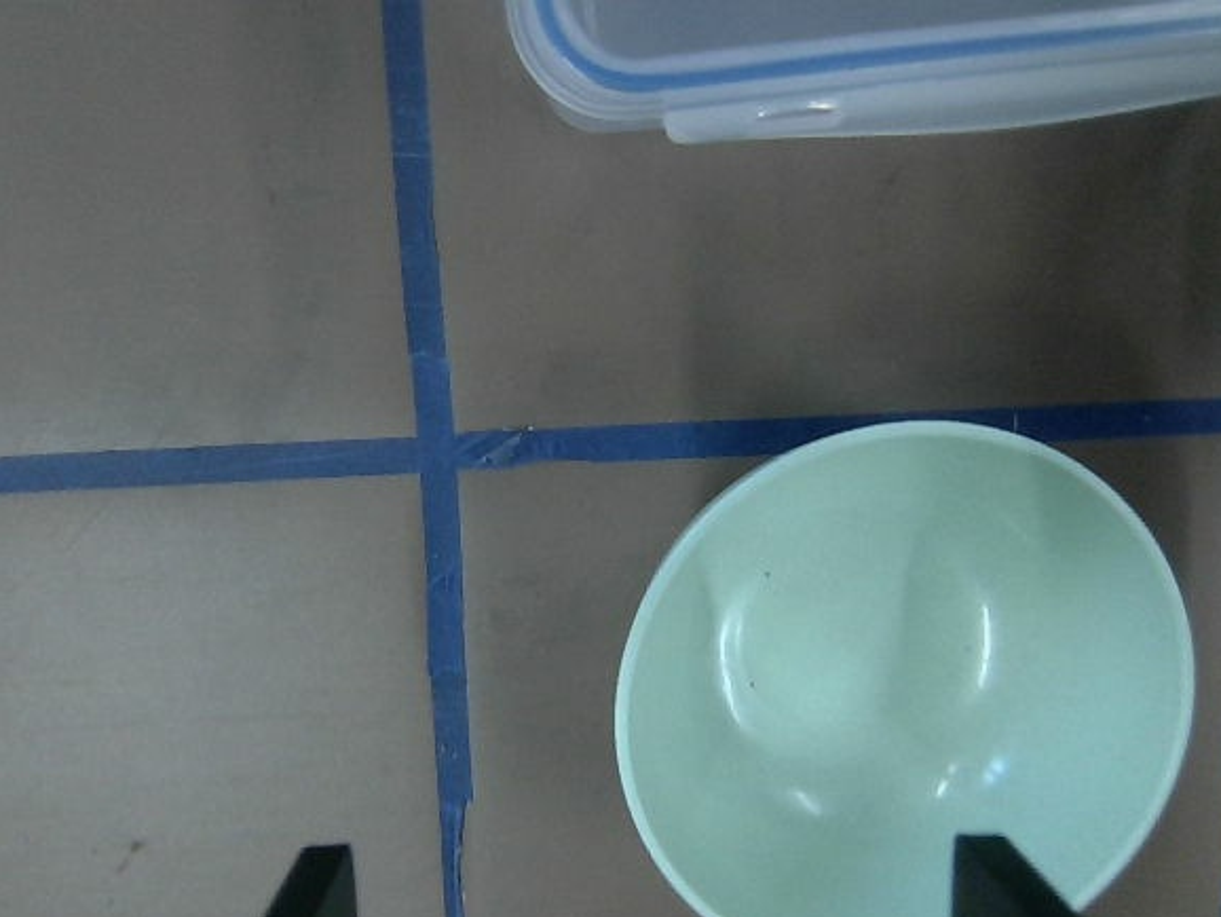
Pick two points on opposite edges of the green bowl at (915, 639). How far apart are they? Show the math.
Physical size ≈ 13.5 cm
Edges: (636, 825), (1168, 567)
Size in the image = √((1168 − 636)² + (825 − 567)²) = 591 px
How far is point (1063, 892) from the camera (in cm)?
23.9
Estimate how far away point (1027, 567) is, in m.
0.25
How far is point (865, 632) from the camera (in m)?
0.27
